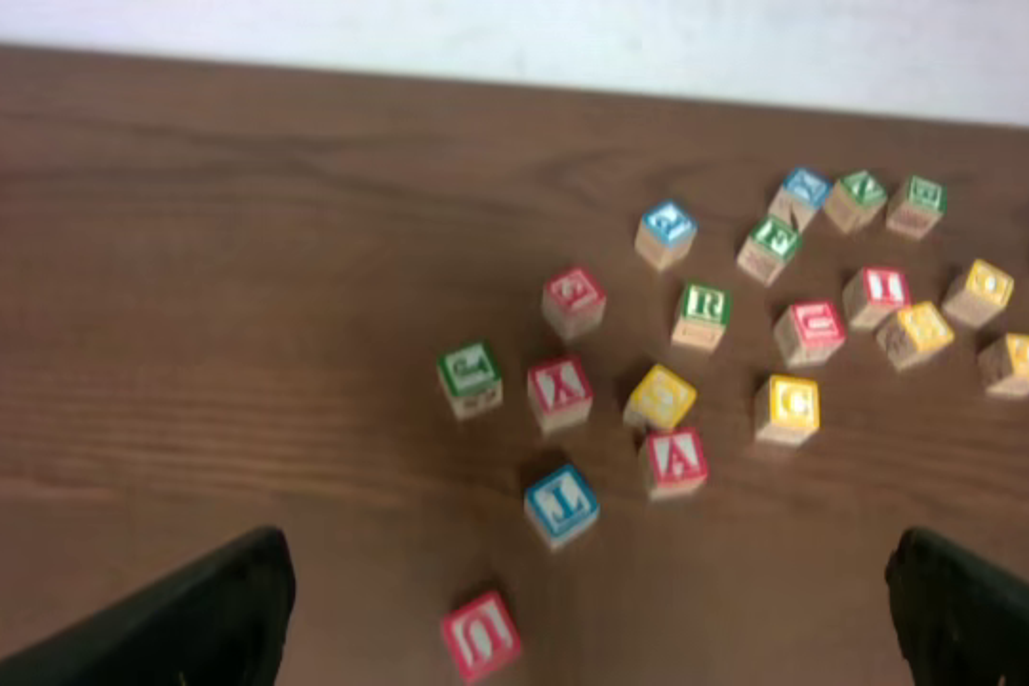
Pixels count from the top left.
### Ignore everything else; how wide is the yellow cube seen at x=664, y=397? A rough figure will do.
Probably around 3 centimetres.

### Give me the width of the blue-lettered cube seen at x=563, y=504, please. A rough figure will do.
It's about 3 centimetres across.

### What's the distance to the yellow cube seen at x=664, y=397 from the camera position? A rough figure will do.
I'd estimate 36 centimetres.

### What's the straight distance from the yellow cube seen at x=664, y=397 over to the blue-lettered cube seen at x=563, y=504? A rough figure will do.
Somewhere around 9 centimetres.

